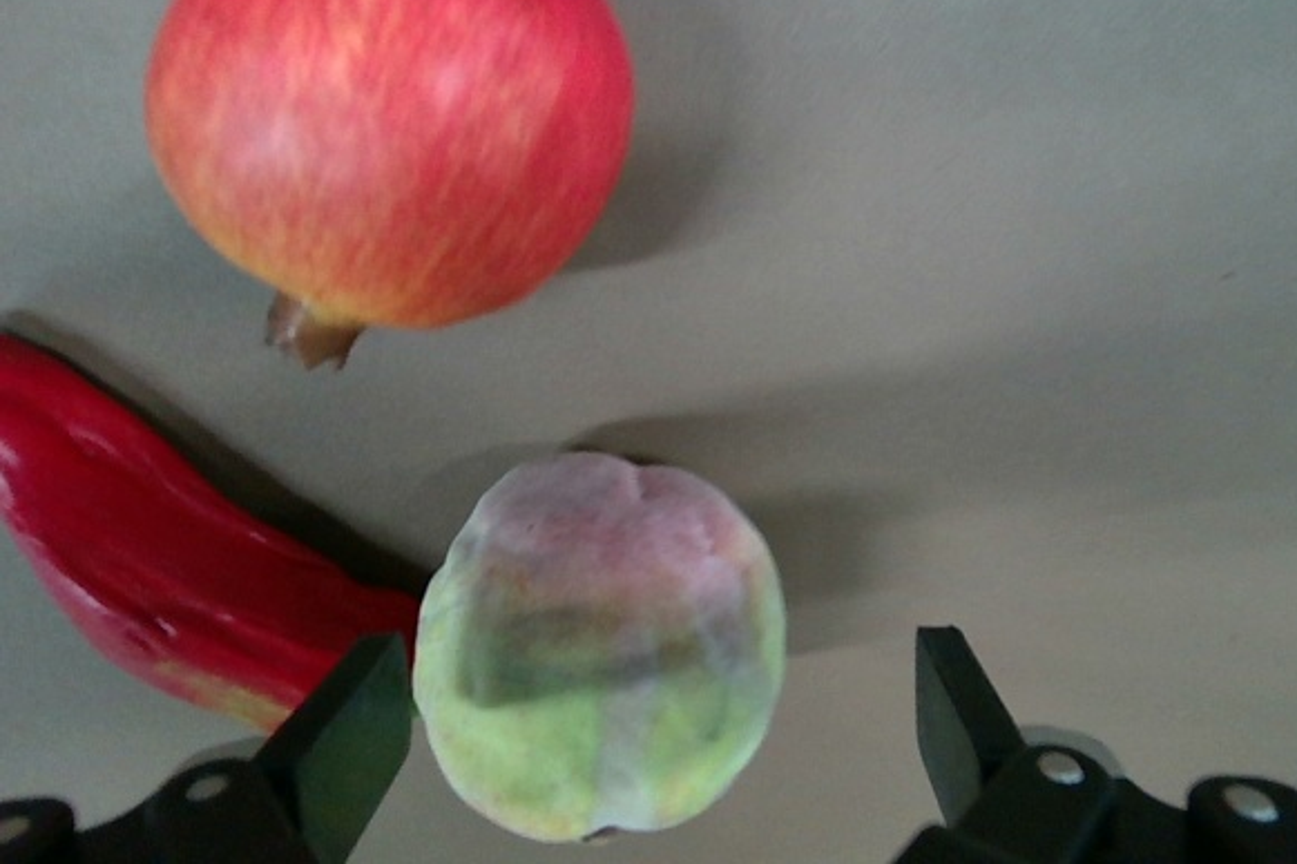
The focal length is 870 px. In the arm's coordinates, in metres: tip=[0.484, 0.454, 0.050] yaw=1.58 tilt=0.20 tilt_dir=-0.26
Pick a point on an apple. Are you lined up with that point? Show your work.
Apple: pixel (597, 639)
Going straight down, the gripper lands at: (662, 646)
Error right in the image ≈ -0.010 m
Error up in the image ≈ 0.010 m
Image right, in the arm's axes = (cos(yaw), sin(yaw)) = (cos(1.58), sin(1.58)) = (-0.009, 1.000)
Image up, in the arm's axes = (-sin(yaw), cos(yaw)) = (-1.000, -0.009)
Move = error right × image right + error up × image up = -0.010 × (-0.009, 1.000) + 0.010 × (-1.000, -0.009) = (-0.010, -0.010) m
New position = tip + move = (0.484, 0.454) + (-0.010, -0.010) = (0.474, 0.444) m
Distance to move = √((-0.010)² + (-0.010)²) = 0.014 m
Lined up (within 0.02 m)? 0.014 < 0.02, so yes
